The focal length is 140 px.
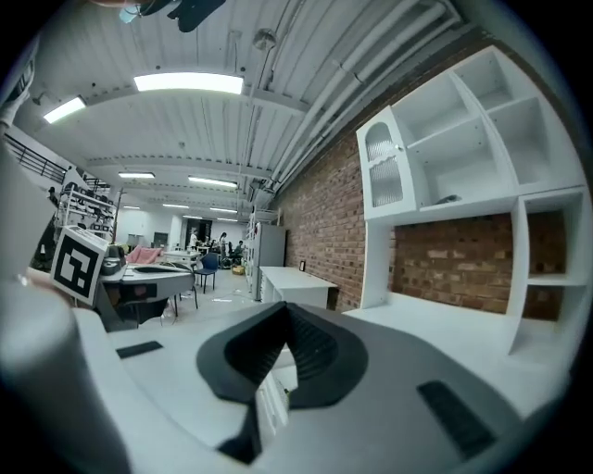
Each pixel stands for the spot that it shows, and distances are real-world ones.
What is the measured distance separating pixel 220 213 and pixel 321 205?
12.675 feet

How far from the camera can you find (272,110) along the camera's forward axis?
154.5cm

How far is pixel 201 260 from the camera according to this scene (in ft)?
9.153

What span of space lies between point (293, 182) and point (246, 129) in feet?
4.525

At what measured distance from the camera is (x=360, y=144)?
774 millimetres

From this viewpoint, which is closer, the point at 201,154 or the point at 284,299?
the point at 284,299

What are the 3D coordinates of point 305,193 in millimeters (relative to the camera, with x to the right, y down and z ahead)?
(244, -721, 2268)

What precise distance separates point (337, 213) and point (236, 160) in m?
2.550

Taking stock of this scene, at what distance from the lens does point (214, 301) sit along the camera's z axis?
2207mm

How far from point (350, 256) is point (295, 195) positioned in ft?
5.980

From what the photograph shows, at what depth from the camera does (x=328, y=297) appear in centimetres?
147.0

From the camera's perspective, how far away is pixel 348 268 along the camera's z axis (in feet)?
4.078

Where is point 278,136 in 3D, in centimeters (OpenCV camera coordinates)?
(-20.4, -167.6, 206.0)

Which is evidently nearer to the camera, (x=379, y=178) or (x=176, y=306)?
(x=379, y=178)

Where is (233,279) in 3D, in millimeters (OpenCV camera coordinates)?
(-1664, 1265, 3866)

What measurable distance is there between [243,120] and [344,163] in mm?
1645

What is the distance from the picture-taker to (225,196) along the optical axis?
424.6 cm

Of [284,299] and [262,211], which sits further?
[262,211]

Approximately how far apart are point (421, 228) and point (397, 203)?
0.333 m

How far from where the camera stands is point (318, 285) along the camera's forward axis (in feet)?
4.292

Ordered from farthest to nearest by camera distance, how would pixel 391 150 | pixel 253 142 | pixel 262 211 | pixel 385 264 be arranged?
pixel 262 211 → pixel 253 142 → pixel 385 264 → pixel 391 150

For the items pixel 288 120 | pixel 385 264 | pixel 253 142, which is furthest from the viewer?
pixel 253 142

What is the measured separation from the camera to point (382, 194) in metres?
0.651
